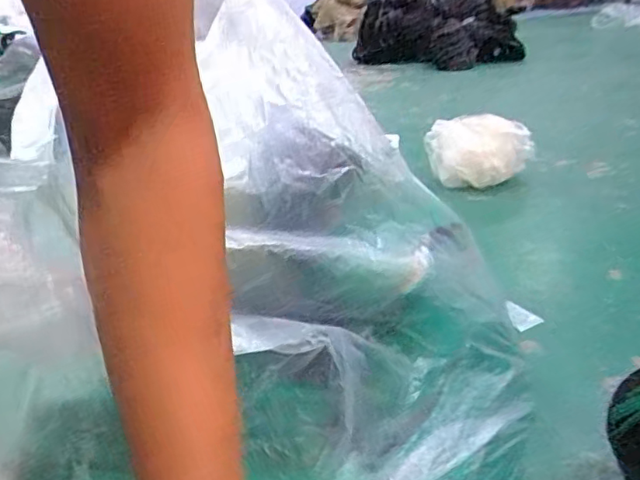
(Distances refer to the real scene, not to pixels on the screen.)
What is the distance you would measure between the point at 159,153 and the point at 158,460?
0.443ft

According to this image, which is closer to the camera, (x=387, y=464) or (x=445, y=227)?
(x=387, y=464)

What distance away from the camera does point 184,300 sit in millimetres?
253

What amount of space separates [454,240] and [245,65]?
0.269 metres

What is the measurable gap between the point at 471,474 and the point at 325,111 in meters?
0.317

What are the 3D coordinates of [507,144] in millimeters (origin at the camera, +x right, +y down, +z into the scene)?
(416, -213, 1245)

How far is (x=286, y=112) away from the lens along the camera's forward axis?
0.449 m

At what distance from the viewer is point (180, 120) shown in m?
0.256

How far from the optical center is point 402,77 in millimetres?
2756

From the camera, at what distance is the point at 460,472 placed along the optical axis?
0.430 meters

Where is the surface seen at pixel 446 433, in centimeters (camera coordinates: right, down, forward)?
(10.1, 15.5, 44.9)

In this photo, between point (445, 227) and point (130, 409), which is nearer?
point (130, 409)

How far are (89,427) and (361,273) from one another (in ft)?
0.720

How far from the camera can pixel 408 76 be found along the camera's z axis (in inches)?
107.18

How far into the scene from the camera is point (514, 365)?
53.7 cm

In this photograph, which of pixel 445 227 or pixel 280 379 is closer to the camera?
pixel 280 379

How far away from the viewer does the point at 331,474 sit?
1.223 ft

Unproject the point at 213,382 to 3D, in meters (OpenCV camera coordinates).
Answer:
(-0.048, 0.064, 0.252)

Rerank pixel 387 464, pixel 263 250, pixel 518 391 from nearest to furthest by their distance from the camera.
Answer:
pixel 263 250, pixel 387 464, pixel 518 391

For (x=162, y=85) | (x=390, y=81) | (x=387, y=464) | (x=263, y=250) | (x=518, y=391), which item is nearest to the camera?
(x=162, y=85)

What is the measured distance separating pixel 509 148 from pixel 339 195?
91.2 centimetres

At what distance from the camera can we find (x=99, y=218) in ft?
0.847
